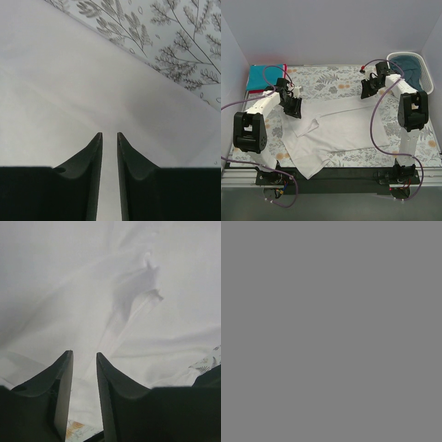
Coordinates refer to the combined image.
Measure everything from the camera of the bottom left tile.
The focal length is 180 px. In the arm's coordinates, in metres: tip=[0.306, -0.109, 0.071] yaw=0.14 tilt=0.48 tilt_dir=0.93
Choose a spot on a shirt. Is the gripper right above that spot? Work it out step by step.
Shirt: pixel (56, 290)
Where the gripper would land: (65, 323)
Gap right in the picture ≈ -0.007 m
Gap up in the picture ≈ 0.038 m
Picture right, in the arm's axes = (cos(yaw), sin(yaw)) = (cos(0.14), sin(0.14)) = (0.990, 0.140)
Picture up, in the arm's axes = (-sin(yaw), cos(yaw)) = (-0.140, 0.990)
Move = gap right * picture right + gap up * picture up = -0.007 * (0.990, 0.140) + 0.038 * (-0.140, 0.990) = (-0.012, 0.037) m
New position = tip + move = (0.306, -0.109) + (-0.012, 0.037) = (0.294, -0.072) m
Length of the move = sqrt((-0.012)^2 + 0.037^2) = 0.039 m
Lined up (within 0.02 m)? 0.039 >= 0.02, so no
